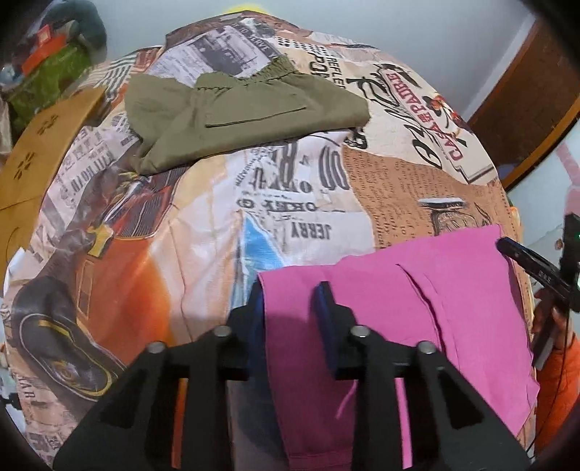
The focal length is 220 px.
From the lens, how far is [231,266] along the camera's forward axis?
0.138 m

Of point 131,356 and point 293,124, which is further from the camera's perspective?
point 293,124

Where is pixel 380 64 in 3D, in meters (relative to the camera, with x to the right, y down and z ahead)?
(0.215, -0.407, 0.390)

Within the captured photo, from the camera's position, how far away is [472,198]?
292 millimetres

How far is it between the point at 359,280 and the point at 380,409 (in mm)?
82

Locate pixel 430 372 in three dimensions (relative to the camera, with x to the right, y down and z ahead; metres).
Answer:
(0.046, 0.046, 0.052)

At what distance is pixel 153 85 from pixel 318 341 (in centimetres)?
37.4

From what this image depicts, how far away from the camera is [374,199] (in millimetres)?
215

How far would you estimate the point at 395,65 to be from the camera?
390 mm

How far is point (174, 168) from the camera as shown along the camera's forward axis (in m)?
0.215

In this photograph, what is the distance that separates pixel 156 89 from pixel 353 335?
0.371 meters

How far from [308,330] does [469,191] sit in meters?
0.394

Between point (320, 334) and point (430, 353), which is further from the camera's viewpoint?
point (320, 334)

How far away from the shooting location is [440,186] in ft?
0.878

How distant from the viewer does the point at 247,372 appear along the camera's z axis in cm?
6.4

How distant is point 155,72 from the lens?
0.955 feet

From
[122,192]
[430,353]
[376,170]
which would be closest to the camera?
[430,353]

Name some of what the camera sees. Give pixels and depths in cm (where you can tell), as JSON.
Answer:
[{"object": "printed bedspread", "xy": [290, 188], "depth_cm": 19.9}, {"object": "orange sleeve", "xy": [558, 362]}, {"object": "brown cardboard sheet", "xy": [43, 145]}]
